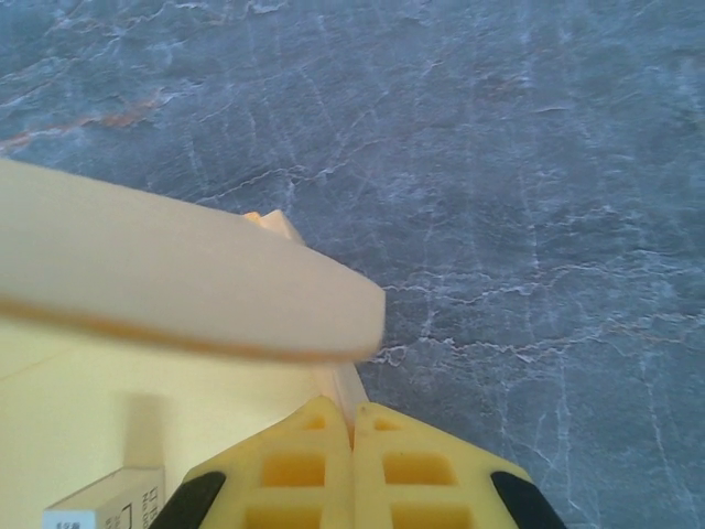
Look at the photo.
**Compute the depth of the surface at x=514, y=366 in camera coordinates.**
Depth: 12.5 cm.

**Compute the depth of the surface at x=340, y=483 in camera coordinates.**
Depth: 6.1 cm.

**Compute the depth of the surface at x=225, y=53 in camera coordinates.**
Depth: 15.8 cm.

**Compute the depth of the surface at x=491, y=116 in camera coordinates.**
Depth: 13.8 cm.

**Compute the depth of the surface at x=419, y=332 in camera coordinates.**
Depth: 13.2 cm.

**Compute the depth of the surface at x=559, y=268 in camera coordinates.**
Depth: 12.7 cm.

